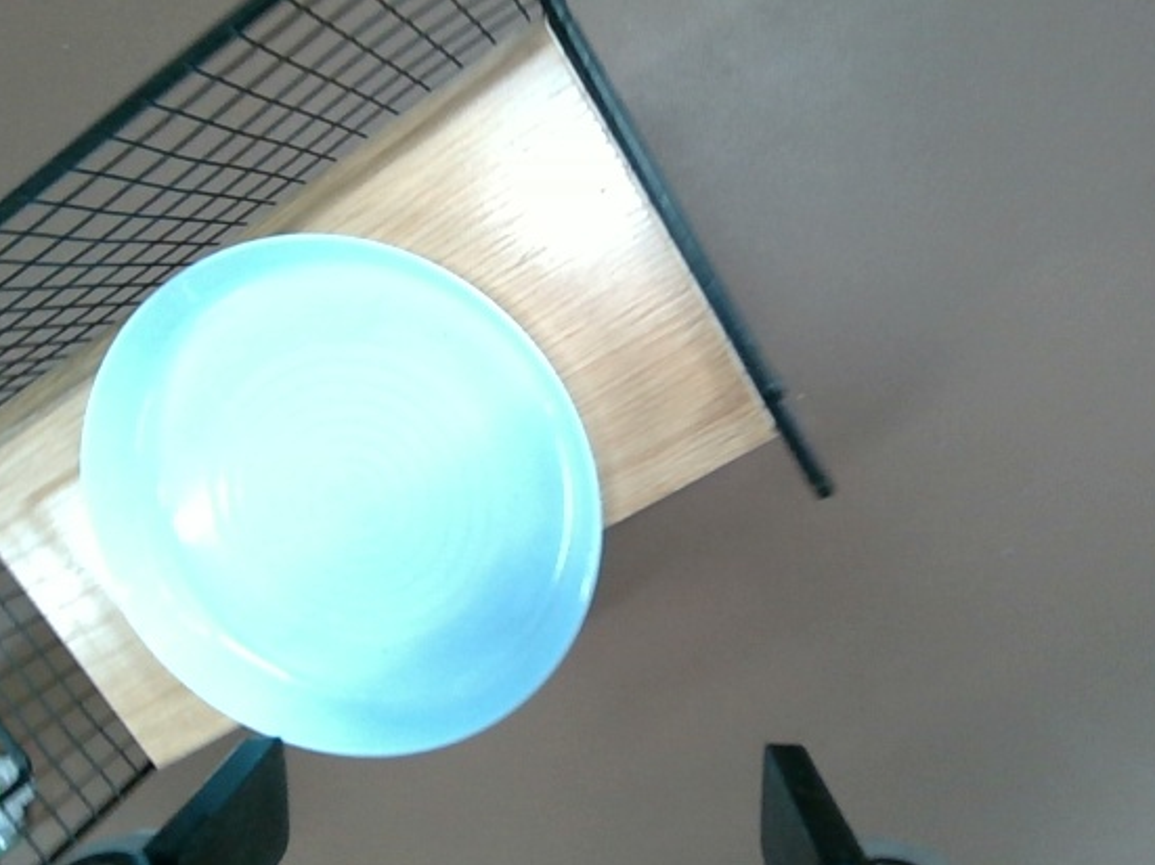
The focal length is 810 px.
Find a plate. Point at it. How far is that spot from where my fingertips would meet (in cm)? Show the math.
Where the fingertips would meet: pixel (532, 765), depth ≈ 16.4 cm
Plate: pixel (340, 482), depth ≈ 29.2 cm
Ahead = object depth − fingertip depth = 29.2 − 16.4 = 12.8 cm
Right of the fingertips ≈ -7.8 cm
Down from the fingertips ≈ -5.5 cm
Total distance = √(ahead² + right² + down²) = √(12.8² + (-7.8)² + (-5.5)²) = 16.0 cm
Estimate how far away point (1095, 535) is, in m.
0.422
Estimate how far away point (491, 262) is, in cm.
26.6
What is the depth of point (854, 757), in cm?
47.0
